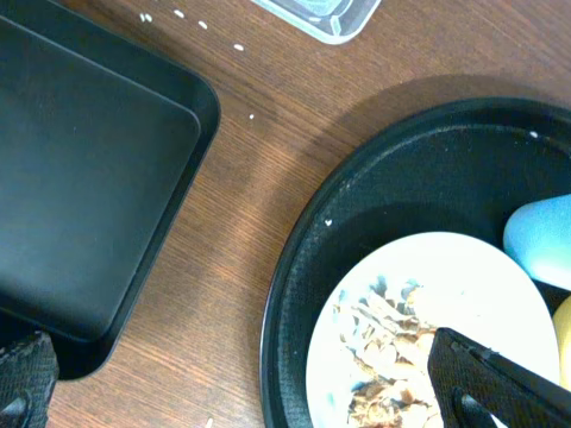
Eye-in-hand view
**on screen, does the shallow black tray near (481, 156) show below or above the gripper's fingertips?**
above

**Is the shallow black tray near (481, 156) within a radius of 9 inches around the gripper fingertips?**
no

